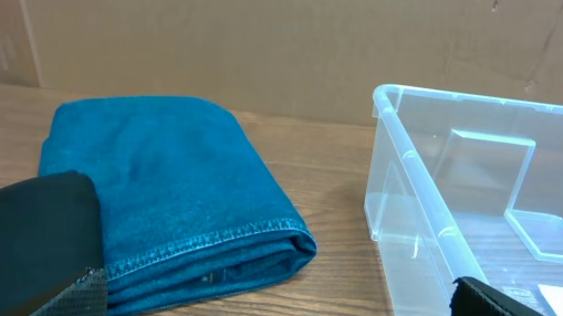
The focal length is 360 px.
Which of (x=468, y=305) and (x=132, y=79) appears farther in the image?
(x=132, y=79)

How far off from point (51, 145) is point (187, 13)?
11.36 inches

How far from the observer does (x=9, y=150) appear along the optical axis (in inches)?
17.23

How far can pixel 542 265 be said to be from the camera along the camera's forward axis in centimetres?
35.5

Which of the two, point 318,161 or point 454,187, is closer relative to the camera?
point 454,187

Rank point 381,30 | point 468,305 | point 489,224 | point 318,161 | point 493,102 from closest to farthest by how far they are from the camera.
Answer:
point 468,305, point 493,102, point 489,224, point 318,161, point 381,30

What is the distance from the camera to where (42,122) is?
1.672ft

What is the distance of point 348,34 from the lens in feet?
1.837

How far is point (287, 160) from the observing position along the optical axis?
0.489m

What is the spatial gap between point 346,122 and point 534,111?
29.4 centimetres

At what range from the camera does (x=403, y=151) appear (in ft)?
0.823

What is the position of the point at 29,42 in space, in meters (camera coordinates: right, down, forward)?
(-0.414, -0.190, 0.584)

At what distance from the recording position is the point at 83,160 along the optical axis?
14.22 inches

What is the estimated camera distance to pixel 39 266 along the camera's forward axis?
20.5 cm

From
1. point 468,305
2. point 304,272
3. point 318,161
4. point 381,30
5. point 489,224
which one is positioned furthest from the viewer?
point 381,30

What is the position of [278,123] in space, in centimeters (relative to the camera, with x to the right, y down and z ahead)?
(-0.5, -5.7, 59.1)

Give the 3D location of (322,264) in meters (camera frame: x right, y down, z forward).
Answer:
(0.038, 0.098, 0.330)

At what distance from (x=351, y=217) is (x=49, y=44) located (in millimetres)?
555

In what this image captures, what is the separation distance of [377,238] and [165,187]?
0.674 feet

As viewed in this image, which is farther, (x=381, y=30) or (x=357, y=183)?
(x=381, y=30)

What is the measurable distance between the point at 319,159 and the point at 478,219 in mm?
208

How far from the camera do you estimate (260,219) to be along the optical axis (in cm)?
28.4
